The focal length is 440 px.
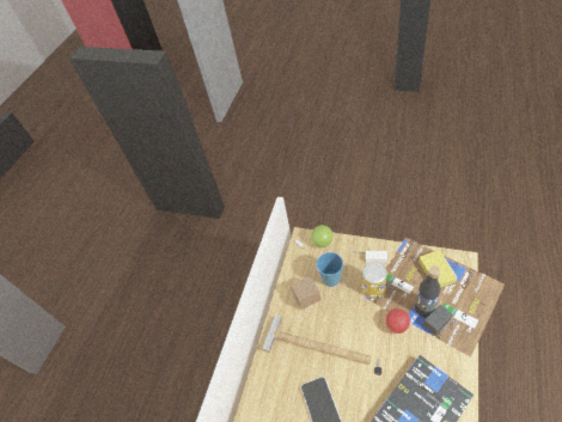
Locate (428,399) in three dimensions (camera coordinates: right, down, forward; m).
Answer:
(0.394, 0.504, 1.142)

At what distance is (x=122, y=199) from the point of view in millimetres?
2678

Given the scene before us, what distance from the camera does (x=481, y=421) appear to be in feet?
5.431

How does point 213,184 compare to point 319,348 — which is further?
point 213,184

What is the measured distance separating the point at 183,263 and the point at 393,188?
122.1 cm

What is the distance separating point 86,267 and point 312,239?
1.456 meters

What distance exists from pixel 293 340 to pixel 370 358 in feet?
0.759

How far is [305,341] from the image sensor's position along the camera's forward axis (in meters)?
1.304

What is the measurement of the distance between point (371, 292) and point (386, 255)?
157mm

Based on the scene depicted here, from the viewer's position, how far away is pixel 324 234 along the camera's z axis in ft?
4.860

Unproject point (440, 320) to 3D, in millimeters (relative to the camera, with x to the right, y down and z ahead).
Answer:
(473, 326, 1262)

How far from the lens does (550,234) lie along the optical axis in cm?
211.0

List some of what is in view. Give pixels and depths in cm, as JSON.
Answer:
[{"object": "book", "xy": [420, 415], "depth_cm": 112.2}, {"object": "phone", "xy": [322, 409], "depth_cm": 119.6}, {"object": "can", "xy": [374, 280], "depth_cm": 130.0}, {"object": "cup", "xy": [330, 267], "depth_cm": 144.9}]

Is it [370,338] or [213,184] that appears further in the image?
[213,184]

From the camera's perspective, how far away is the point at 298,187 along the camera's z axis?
2.545m

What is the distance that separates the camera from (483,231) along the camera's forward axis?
7.151 feet

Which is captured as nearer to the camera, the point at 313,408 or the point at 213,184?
the point at 313,408

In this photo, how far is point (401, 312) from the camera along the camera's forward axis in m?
1.271
